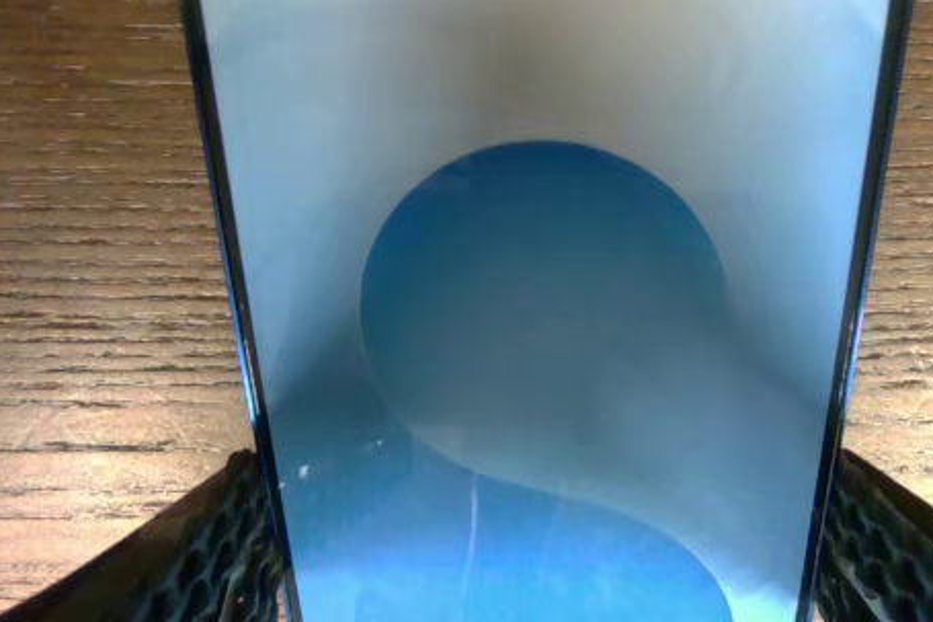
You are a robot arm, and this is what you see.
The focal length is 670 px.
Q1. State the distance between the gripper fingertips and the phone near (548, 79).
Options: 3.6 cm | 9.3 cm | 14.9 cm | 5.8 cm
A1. 5.8 cm

